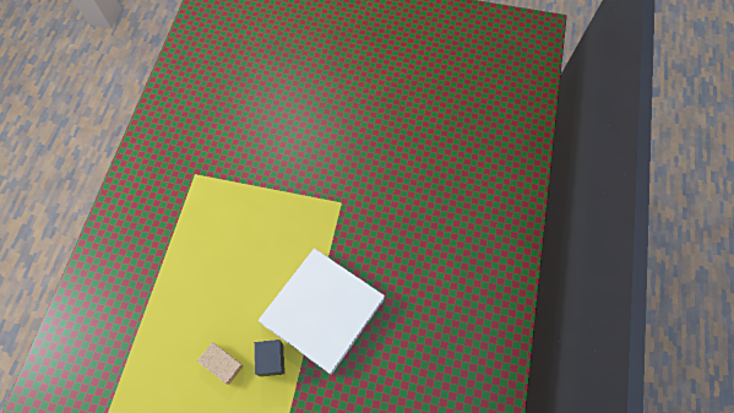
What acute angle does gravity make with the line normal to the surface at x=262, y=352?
~0°.
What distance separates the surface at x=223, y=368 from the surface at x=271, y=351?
~9.1 cm.
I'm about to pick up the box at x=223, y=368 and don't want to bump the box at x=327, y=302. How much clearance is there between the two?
~7.7 cm.
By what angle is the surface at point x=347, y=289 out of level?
~0°.
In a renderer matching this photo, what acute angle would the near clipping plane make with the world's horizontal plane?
~25°.
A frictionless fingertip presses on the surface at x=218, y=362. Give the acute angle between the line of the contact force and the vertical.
~0°.
